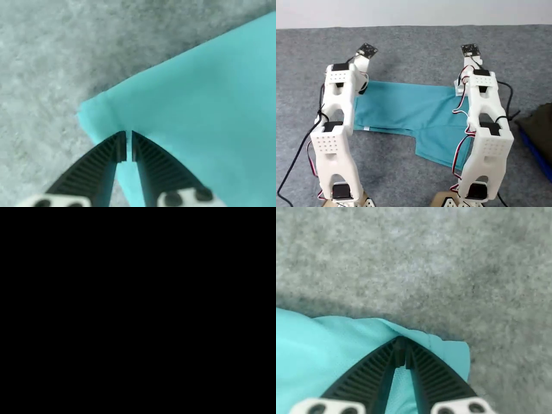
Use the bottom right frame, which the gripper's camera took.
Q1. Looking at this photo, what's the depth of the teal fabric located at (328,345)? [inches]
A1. 4.4 inches

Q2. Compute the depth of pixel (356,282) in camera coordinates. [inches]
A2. 4.7 inches

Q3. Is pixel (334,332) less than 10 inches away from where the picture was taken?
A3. Yes

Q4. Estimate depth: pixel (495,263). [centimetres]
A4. 12.2 centimetres

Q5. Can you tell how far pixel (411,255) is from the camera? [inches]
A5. 4.7 inches

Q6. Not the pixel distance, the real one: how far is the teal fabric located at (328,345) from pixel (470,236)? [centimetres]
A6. 10.6 centimetres

